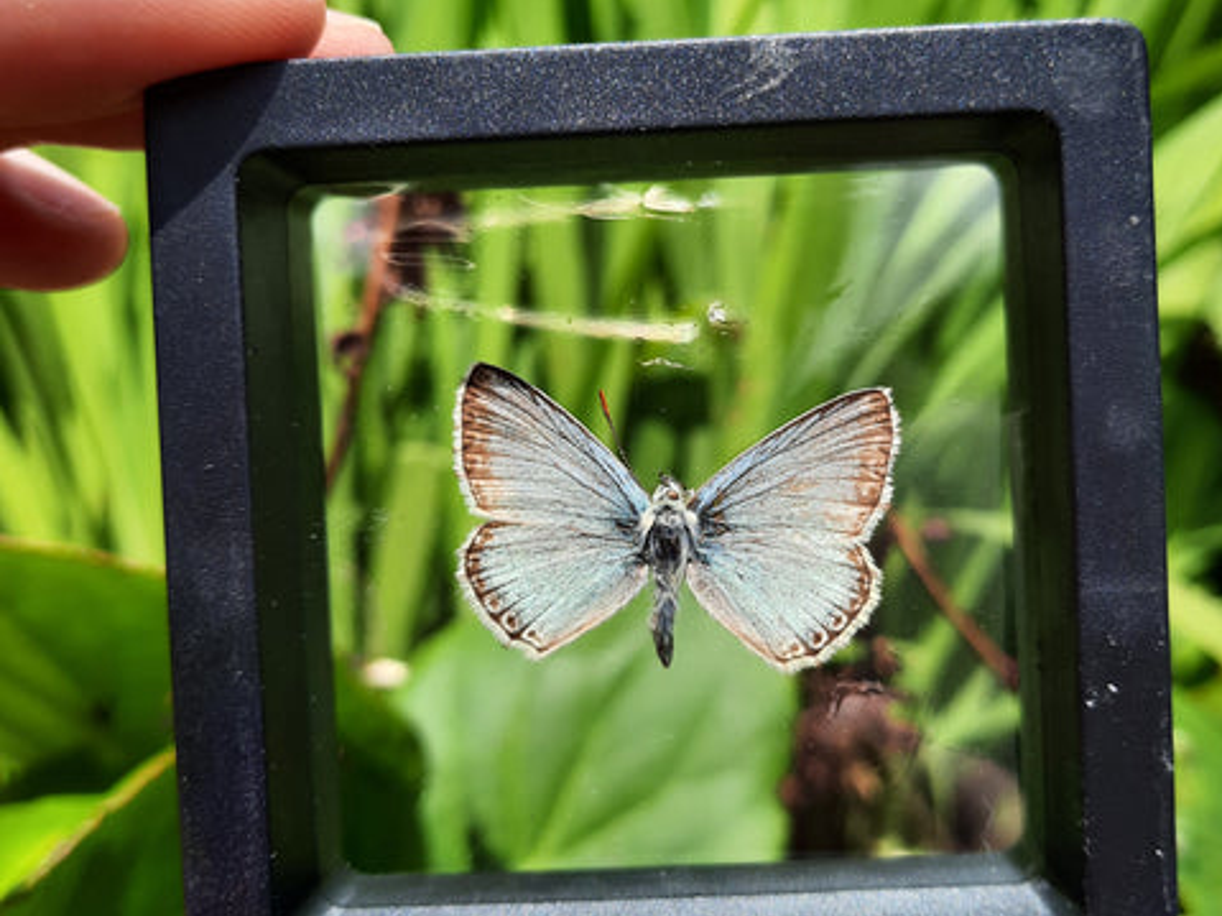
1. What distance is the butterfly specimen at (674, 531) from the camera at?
11.7 centimeters
